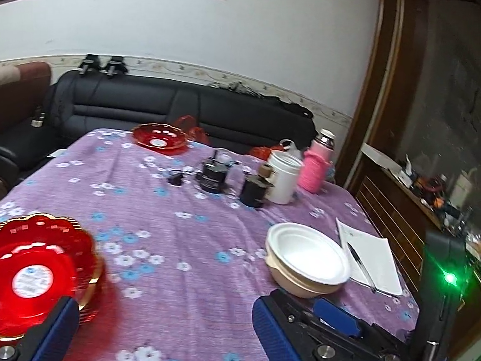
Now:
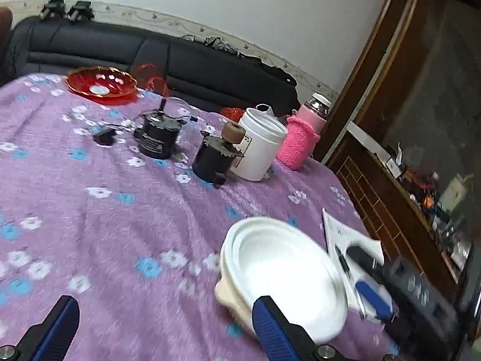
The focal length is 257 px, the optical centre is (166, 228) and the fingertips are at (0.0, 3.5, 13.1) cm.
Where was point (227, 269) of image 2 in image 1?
[271, 250]
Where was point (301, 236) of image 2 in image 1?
[319, 234]
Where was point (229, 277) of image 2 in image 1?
[274, 254]
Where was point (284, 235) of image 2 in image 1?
[307, 234]
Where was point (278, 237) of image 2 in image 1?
[302, 235]
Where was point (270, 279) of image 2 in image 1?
[300, 258]
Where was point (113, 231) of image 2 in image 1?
[197, 238]
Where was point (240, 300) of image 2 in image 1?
[281, 264]
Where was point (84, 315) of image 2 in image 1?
[190, 283]
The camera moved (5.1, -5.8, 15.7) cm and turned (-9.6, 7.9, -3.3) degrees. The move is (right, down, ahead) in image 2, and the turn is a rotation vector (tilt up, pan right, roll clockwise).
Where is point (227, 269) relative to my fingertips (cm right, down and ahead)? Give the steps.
In image 1: (271, 250)
Lens distortion: small
Without the rotation = (271, 250) rotated by (9.6, -7.9, 3.3) degrees = (231, 212)
Shift in y = 212 − 269 = -57 px
Pixels from centre = 212 − 228 = -16 px
Depth = (focal length × move down − pixels from centre × move ahead) ÷ shift = (257 × (-5.8) − (-16) × 15.7) ÷ (-57) = (-1490.6 − (-251.2)) ÷ (-57) = -1239.4 ÷ (-57) = 21.7 cm
Right of the camera = (x − centre x) × depth ÷ focal length = (227 − 166) × 21.7 ÷ 257 = 5.2 cm
Down from the camera = (y − centre y) × depth ÷ focal length = (269 − 228) × 21.7 ÷ 257 = 3.5 cm
From the fingertips = (right, down, depth) − fingertips = (5.2, 3.5, 21.7) − (0.0, 3.5, 13.1) = (5.2, 0.0, 8.6) cm
Is that point where the fingertips would close? no
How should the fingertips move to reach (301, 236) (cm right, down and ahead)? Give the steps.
In image 1: (319, 234)
Lens distortion: significant, but it mostly cancels in the depth
Without the rotation = (319, 234) rotated by (9.6, -7.9, 3.3) degrees = (276, 199)
Shift in y = 199 − 236 = -37 px
Pixels from centre = 199 − 228 = -29 px
Depth = (focal length × move down − pixels from centre × move ahead) ÷ shift = (257 × (-5.8) − (-29) × 15.7) ÷ (-37) = (-1490.6 − (-455.3)) ÷ (-37) = -1035.3 ÷ (-37) = 28.0 cm
Right of the camera ≈ 16.2 cm
Down from the camera ≈ 0.9 cm
From the fingertips = (right, down, depth) − fingertips = (16.2, 0.9, 28.0) − (0.0, 3.5, 13.1) = (16.2, -2.6, 14.9) cm
Is that point where the fingertips would close? no
